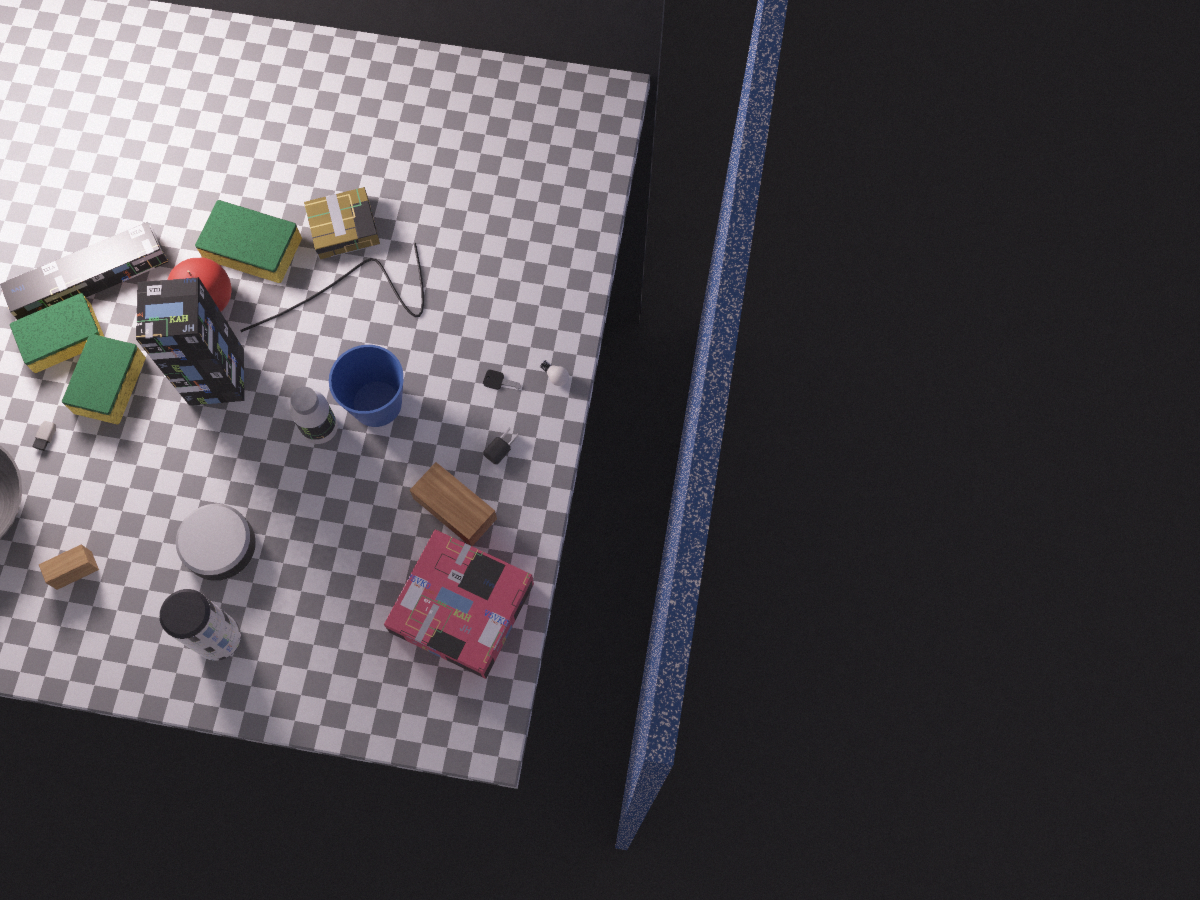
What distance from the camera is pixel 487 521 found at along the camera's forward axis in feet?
4.93

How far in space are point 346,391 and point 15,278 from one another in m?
0.44

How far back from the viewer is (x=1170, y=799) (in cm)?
218.2

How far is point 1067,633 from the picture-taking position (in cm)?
227.6

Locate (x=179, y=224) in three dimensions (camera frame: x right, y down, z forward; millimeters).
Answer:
(-539, -289, 1659)

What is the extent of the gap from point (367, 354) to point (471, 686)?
0.41 m

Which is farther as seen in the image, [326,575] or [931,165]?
[931,165]

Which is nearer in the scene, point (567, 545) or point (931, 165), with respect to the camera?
point (567, 545)

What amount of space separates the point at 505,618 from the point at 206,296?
48.9 centimetres

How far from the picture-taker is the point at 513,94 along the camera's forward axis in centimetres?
172.7

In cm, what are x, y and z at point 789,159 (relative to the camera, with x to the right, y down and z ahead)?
(38.0, -58.2, 259.6)

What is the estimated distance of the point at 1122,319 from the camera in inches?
97.65

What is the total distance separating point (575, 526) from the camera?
2338mm

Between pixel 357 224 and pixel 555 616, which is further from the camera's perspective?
pixel 555 616

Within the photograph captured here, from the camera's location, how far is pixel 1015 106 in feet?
8.66

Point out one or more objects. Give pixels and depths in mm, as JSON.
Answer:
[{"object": "bulb", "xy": [555, 373], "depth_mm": 1567}, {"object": "box", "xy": [341, 223], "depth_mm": 1629}]

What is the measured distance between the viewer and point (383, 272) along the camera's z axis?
5.366 ft

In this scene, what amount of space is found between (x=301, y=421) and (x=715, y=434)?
68.1 cm
